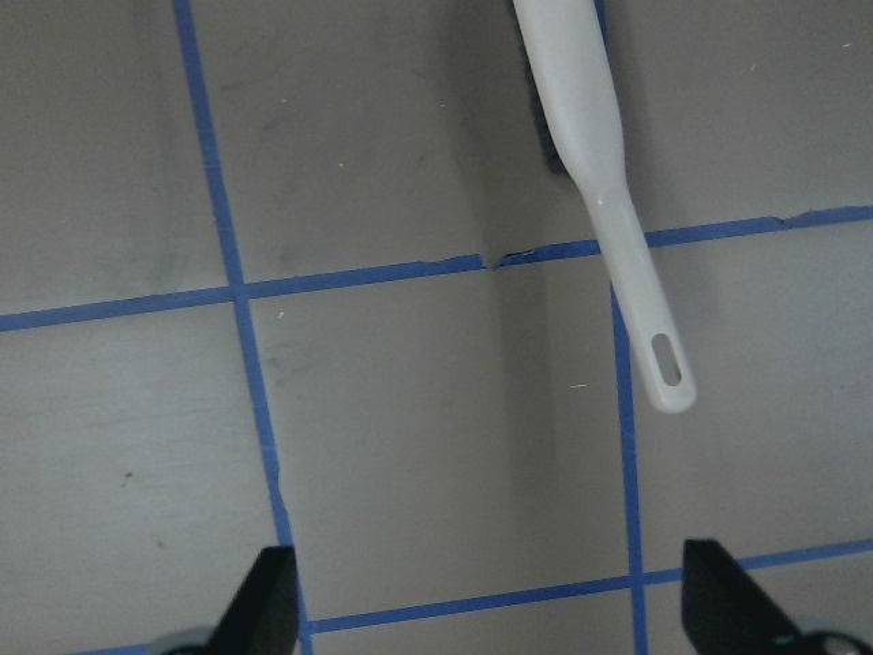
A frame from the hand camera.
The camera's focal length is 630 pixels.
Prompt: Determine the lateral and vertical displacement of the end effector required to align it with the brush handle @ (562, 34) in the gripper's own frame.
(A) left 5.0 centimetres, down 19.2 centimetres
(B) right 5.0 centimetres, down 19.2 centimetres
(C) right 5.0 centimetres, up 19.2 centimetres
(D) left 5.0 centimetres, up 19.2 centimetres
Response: C

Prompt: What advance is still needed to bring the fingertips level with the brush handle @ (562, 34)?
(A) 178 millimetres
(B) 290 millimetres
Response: A

